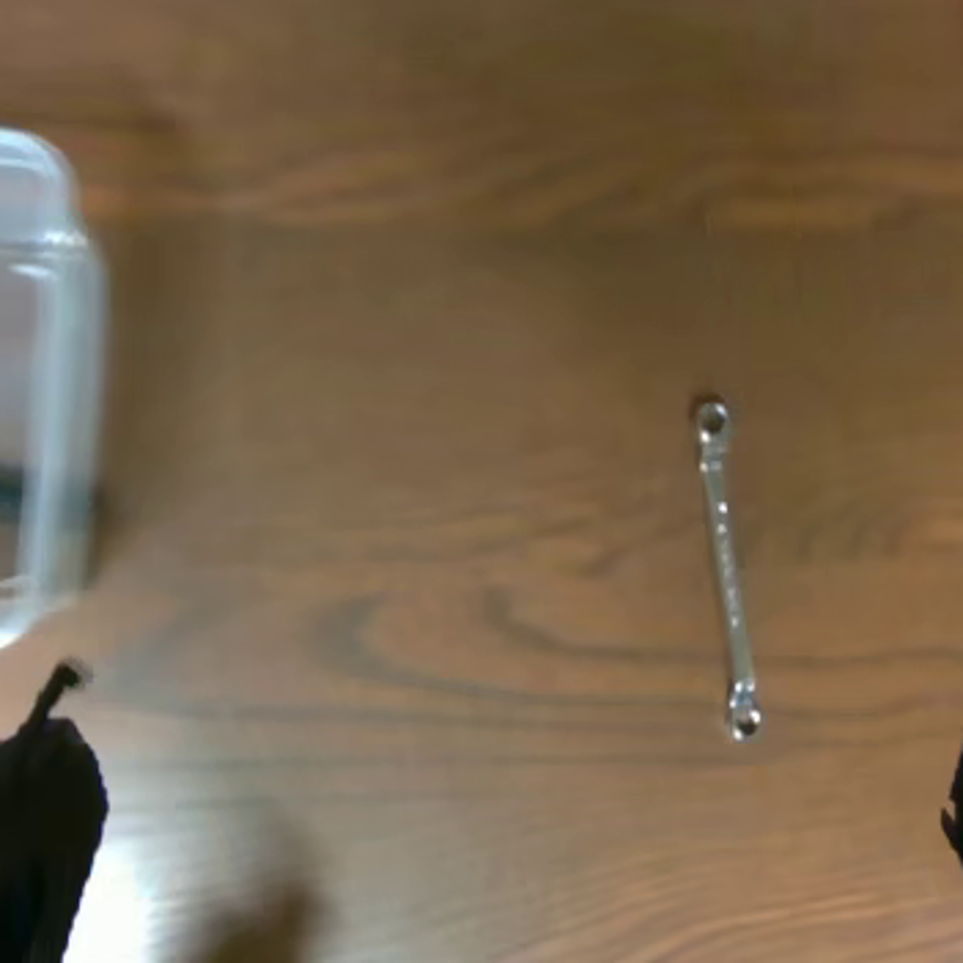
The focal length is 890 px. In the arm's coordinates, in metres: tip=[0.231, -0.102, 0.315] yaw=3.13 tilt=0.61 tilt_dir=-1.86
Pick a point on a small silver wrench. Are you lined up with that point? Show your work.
Small silver wrench: pixel (711, 423)
Where the gripper would land, going straight down: (388, 644)
Gap right in the picture: about 0.159 m
Gap up in the picture: about 0.109 m
Picture right, in the arm's axes = (cos(yaw), sin(yaw)) = (cos(3.13), sin(3.13)) = (-1.000, 0.012)
Picture up, in the arm's axes = (-sin(yaw), cos(yaw)) = (-0.012, -1.000)
Move = gap right * picture right + gap up * picture up = 0.159 * (-1.000, 0.012) + 0.109 * (-0.012, -1.000) = (-0.160, -0.107) m
Goal = tip + move = (0.231, -0.102) + (-0.160, -0.107) = (0.071, -0.209) m
Distance to move = sqrt((-0.160)^2 + (-0.107)^2) = 0.192 m
Lined up (within 0.02 m)? 0.192 >= 0.02, so no
